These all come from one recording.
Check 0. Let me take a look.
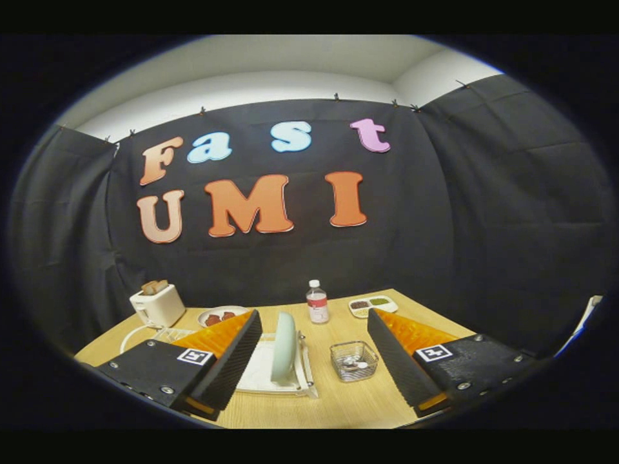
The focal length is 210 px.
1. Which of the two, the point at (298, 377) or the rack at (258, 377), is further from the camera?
The rack at (258, 377)
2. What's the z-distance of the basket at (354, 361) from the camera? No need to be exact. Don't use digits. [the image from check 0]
Three hundred forty-five millimetres
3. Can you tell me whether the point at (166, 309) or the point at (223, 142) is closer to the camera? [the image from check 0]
The point at (166, 309)
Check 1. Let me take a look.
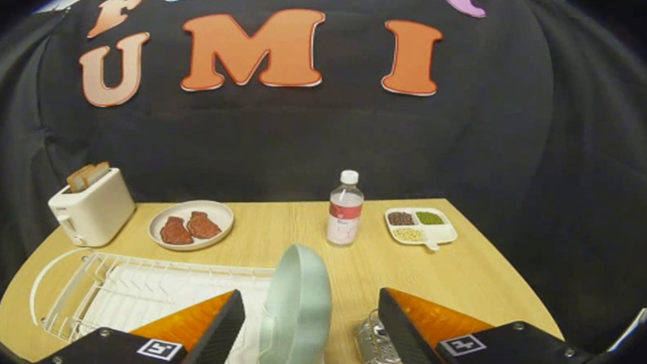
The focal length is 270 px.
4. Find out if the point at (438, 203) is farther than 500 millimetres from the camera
Yes
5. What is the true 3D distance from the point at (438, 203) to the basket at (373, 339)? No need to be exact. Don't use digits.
Five hundred forty-eight millimetres
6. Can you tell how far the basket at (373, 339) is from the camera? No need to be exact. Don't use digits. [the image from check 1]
Two hundred sixty-six millimetres
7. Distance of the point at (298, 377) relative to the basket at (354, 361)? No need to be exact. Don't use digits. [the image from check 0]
One hundred forty-one millimetres
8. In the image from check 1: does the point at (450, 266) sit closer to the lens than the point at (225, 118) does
Yes
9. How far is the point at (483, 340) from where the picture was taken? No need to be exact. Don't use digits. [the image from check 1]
Sixty-five millimetres
